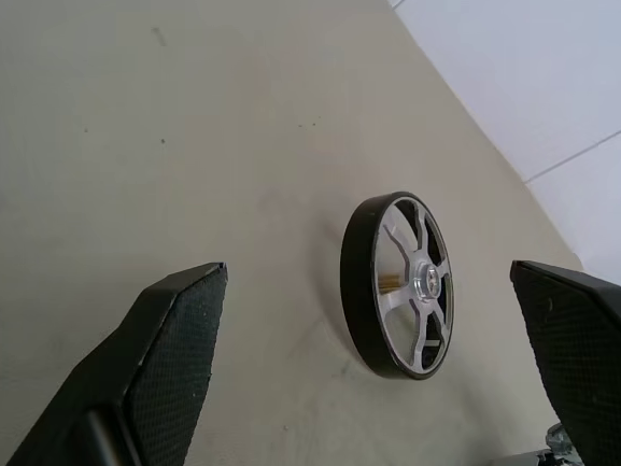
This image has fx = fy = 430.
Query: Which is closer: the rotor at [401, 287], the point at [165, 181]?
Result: The closer one is the point at [165, 181].
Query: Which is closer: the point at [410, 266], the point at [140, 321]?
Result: The closer one is the point at [140, 321].
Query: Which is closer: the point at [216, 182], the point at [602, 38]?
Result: The closer one is the point at [216, 182].
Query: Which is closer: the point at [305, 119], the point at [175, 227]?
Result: The closer one is the point at [175, 227].
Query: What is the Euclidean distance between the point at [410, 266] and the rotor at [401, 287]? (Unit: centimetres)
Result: Around 1.2 cm, point to point.
